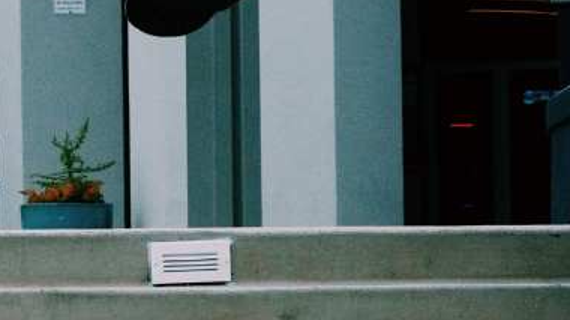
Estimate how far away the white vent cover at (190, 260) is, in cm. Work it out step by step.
Edge pixels: (147, 264), (232, 262)
Physical size: about 25.5 cm
Size in pixels = sqrt((232 - 147)^2 + (264 - 262)^2) = 85 px
Focal length: about 2340 px
Depth = focal length * physical size / size in pixels = 2340 * 25.5 / 85 = 702.0 cm
